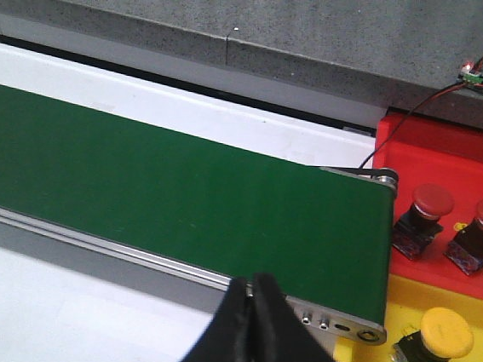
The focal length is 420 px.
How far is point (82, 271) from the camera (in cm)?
40.1
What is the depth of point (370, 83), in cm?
50.9
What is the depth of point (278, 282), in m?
0.33
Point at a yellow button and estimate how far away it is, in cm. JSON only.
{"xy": [446, 332], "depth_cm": 30.3}
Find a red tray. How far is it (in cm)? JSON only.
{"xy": [476, 163], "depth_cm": 54.3}
